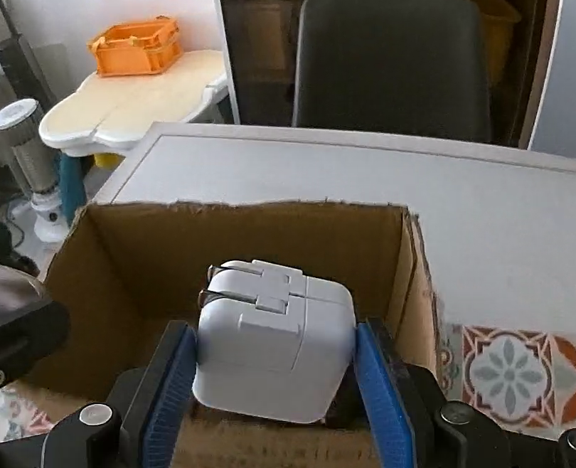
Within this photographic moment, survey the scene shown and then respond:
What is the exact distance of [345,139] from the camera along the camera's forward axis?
1.970 feet

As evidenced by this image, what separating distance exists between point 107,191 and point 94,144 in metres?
0.751

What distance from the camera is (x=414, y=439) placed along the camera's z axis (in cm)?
7.3

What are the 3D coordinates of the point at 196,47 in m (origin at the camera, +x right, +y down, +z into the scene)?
(-0.342, -0.703, 1.523)

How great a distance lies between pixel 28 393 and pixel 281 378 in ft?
0.563

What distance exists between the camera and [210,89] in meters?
1.277

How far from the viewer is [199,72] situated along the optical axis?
1.370 metres

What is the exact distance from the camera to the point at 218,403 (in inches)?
4.91

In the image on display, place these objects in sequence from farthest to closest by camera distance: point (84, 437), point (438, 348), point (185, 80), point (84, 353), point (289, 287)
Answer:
point (185, 80) → point (84, 353) → point (438, 348) → point (289, 287) → point (84, 437)

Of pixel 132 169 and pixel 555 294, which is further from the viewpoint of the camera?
pixel 132 169

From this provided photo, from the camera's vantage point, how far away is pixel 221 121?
1.406 metres

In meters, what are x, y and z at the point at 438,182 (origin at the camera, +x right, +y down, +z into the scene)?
(0.188, -0.063, 0.523)

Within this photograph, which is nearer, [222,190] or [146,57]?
[222,190]

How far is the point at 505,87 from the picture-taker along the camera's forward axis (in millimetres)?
1104

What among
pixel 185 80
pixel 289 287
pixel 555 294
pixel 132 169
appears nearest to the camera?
pixel 289 287

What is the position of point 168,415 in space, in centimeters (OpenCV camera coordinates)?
(-2.6, 4.0, 8.8)

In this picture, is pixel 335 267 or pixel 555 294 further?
pixel 555 294

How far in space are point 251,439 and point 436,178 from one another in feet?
1.410

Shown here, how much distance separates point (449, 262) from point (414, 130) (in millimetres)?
496

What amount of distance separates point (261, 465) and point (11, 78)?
5.985ft

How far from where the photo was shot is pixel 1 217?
1.690m

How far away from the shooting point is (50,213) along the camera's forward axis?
1.522 m

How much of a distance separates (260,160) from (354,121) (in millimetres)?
363
